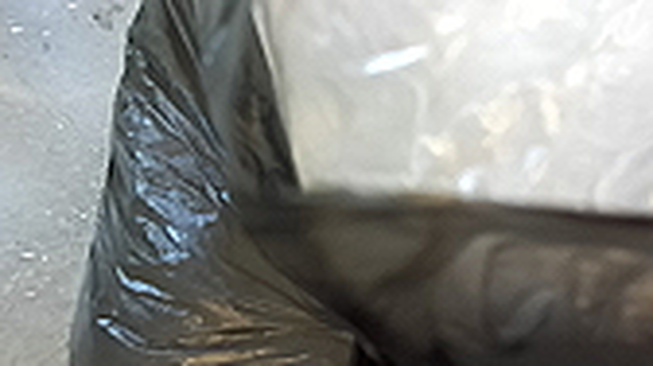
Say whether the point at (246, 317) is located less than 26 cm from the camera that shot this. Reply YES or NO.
YES

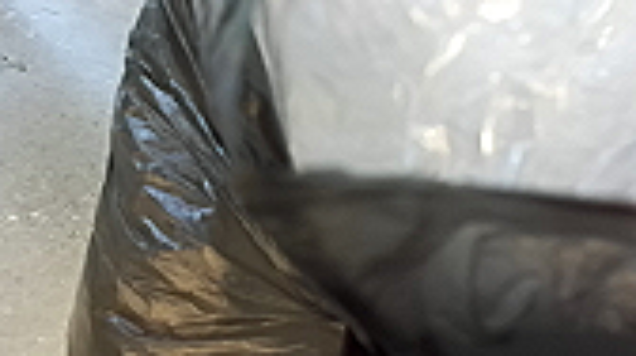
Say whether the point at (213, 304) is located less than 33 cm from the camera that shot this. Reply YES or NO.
YES

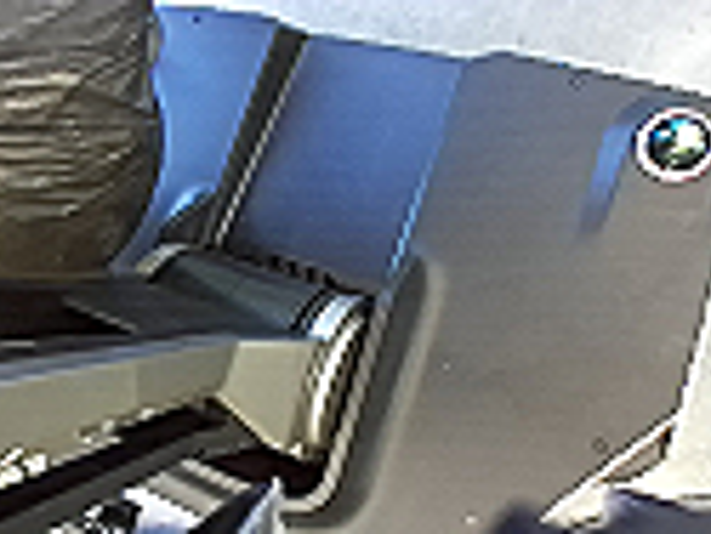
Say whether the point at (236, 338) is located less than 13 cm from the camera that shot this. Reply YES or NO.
NO

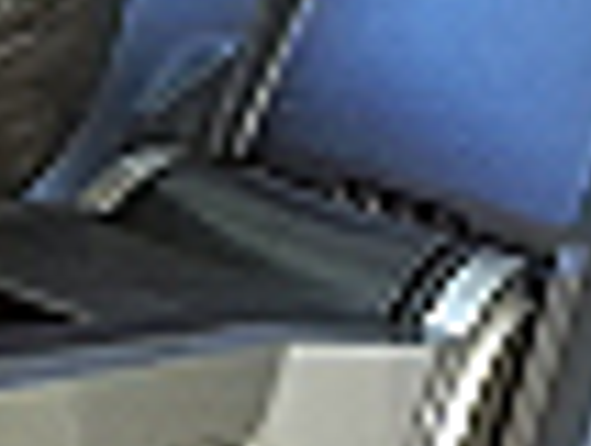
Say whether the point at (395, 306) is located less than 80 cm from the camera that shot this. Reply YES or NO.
YES

